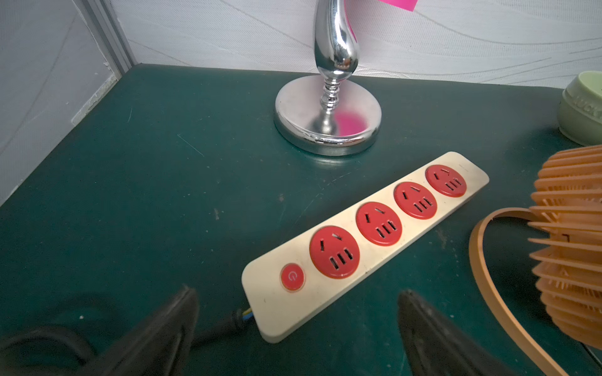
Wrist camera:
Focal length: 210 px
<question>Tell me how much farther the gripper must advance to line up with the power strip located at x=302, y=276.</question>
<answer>Approx. 1.4 in.</answer>
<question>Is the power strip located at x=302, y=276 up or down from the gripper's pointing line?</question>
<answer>Down.</answer>
